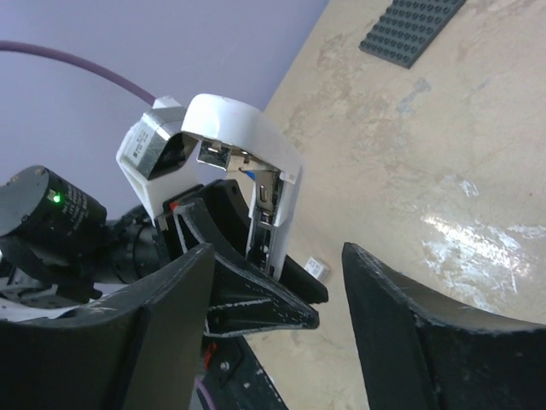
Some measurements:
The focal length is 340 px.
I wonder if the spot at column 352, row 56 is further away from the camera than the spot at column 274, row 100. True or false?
false
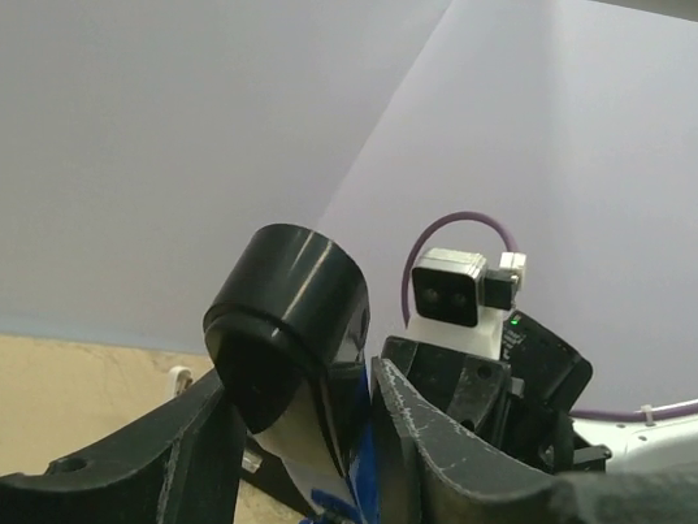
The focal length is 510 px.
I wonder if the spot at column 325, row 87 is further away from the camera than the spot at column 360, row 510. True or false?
true
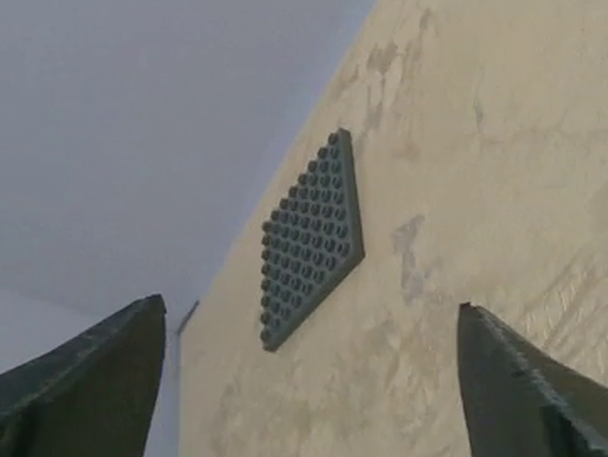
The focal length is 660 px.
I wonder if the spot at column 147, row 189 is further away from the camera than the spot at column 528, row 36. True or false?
true
